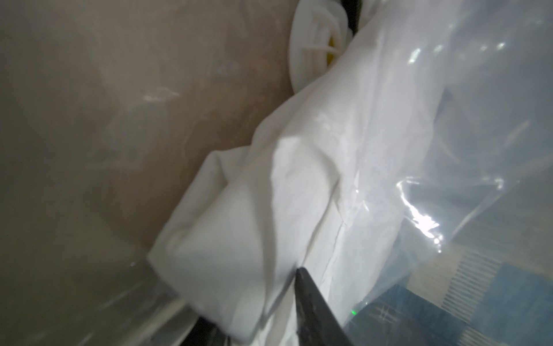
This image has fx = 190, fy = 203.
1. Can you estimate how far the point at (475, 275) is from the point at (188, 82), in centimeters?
77 centimeters.
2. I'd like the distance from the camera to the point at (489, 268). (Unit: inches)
19 inches.
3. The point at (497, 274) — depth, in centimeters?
47 centimeters.
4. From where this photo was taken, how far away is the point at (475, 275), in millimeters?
504 millimeters.
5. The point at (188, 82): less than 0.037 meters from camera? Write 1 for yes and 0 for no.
0
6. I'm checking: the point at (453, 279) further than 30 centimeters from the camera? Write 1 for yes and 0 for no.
1
